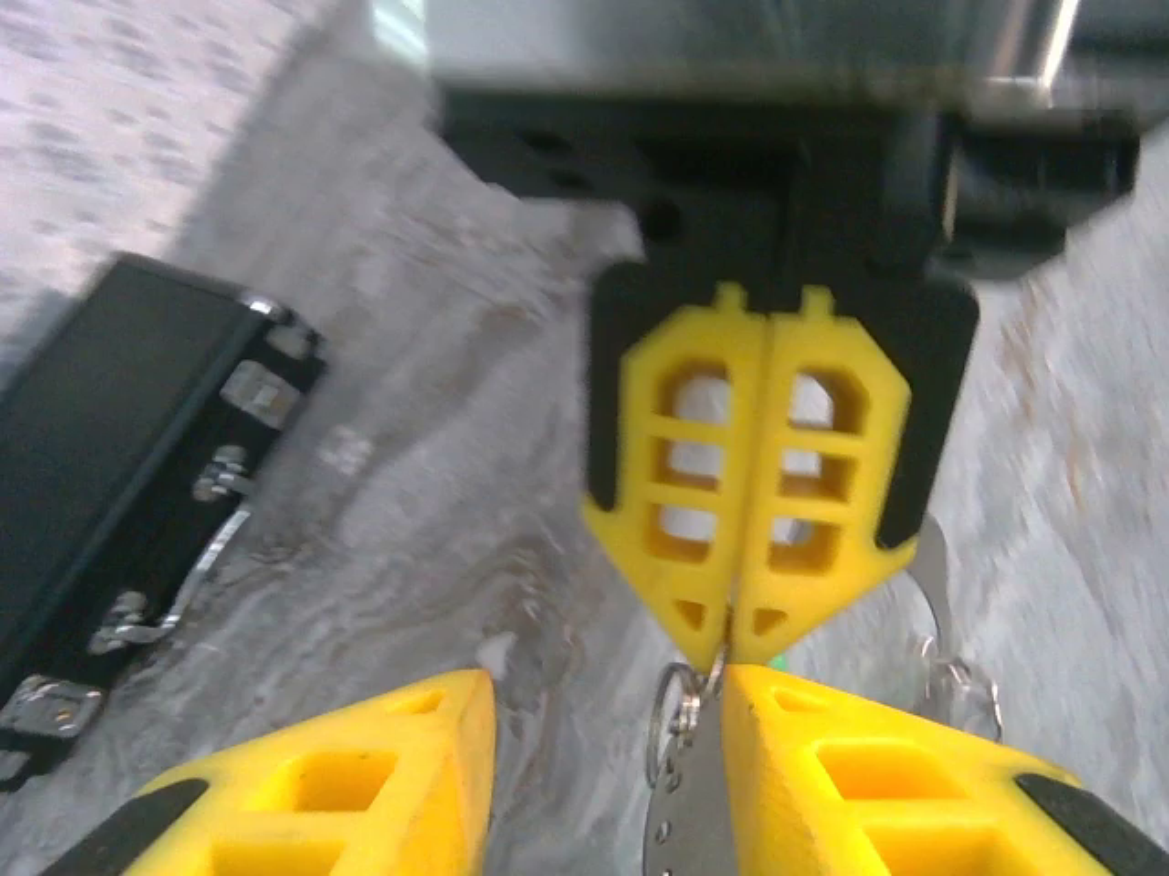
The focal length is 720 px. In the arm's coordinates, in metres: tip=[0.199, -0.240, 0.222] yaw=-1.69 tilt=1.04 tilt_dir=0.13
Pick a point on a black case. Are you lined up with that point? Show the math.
Black case: pixel (143, 418)
Going straight down, the gripper lands at: (825, 812)
Error right in the picture ≈ -0.328 m
Error up in the picture ≈ 0.195 m
Picture right, in the arm's axes = (cos(yaw), sin(yaw)) = (cos(-1.69), sin(-1.69)) = (-0.119, -0.993)
Picture up, in the arm's axes = (-sin(yaw), cos(yaw)) = (0.993, -0.119)
Move = error right × picture right + error up × picture up = -0.328 × (-0.119, -0.993) + 0.195 × (0.993, -0.119) = (0.233, 0.302) m
New position = tip + move = (0.199, -0.240) + (0.233, 0.302) = (0.432, 0.062) m
Length of the move = √(0.233² + 0.302²) = 0.381 m
Lined up (within 0.02 m)? 0.381 ≥ 0.02, so no
